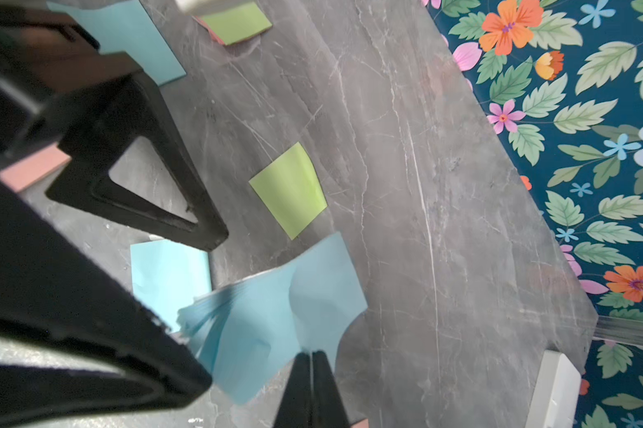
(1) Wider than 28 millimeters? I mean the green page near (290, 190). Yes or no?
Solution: Yes
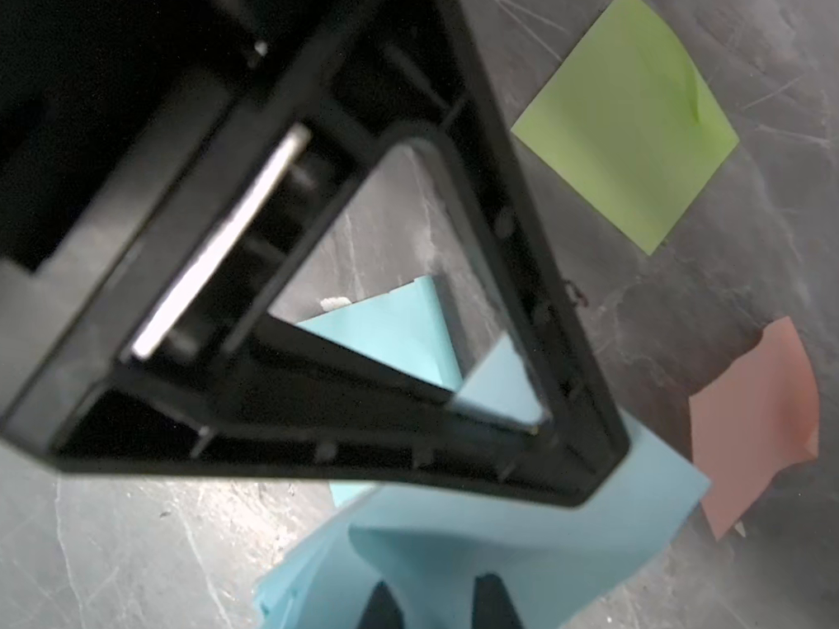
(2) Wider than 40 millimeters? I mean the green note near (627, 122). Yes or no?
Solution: Yes
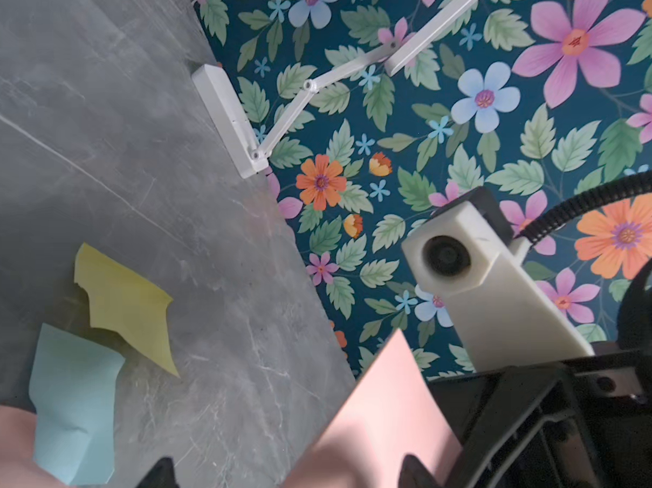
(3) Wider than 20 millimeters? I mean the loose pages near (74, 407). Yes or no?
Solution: Yes
